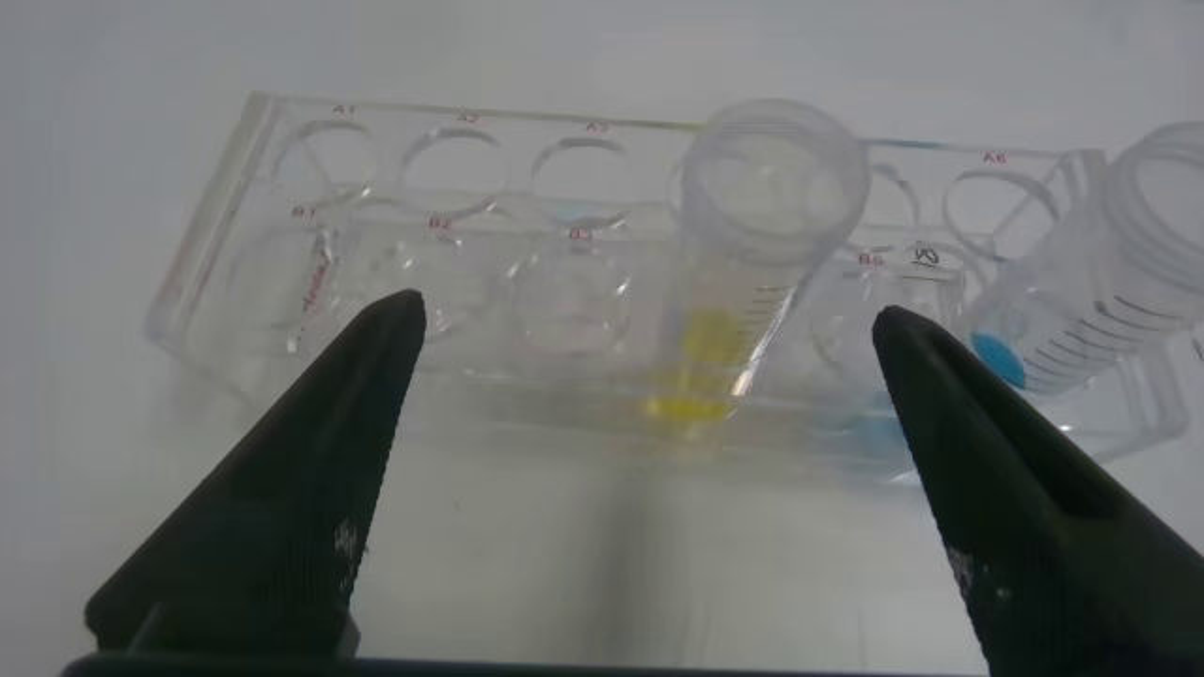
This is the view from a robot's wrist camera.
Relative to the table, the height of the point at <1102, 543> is 127 millimetres.
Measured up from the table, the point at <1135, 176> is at 117 millimetres.
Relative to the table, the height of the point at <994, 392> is 116 millimetres.
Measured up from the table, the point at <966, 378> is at 114 millimetres.
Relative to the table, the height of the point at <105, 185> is 0 millimetres.
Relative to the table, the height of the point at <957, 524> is 108 millimetres.
